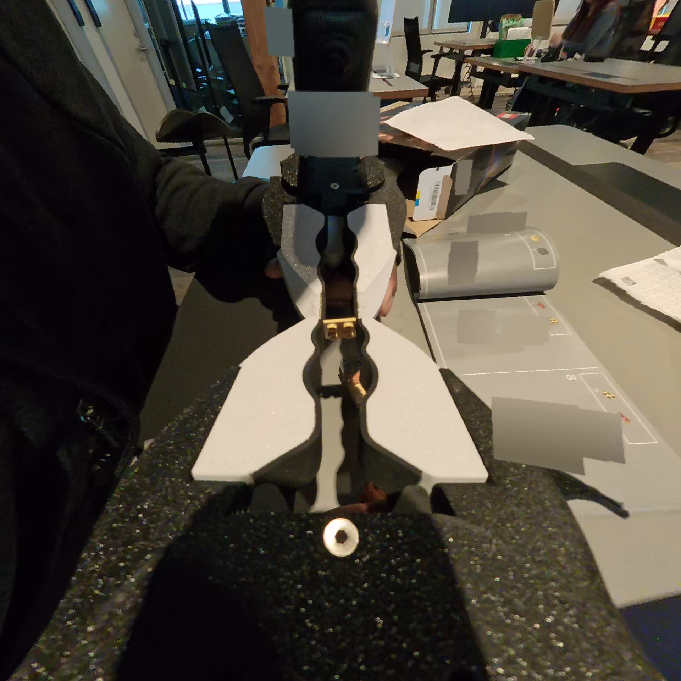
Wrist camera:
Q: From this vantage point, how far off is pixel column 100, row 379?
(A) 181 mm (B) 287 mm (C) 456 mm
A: (A)
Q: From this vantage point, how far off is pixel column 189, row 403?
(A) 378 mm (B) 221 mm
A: (B)
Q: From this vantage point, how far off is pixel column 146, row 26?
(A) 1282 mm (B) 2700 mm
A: (B)
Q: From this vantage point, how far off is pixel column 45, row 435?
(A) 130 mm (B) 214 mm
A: (A)
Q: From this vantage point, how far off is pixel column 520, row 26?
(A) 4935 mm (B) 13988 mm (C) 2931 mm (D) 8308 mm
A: (C)
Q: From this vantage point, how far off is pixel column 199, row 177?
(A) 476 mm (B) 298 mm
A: (B)
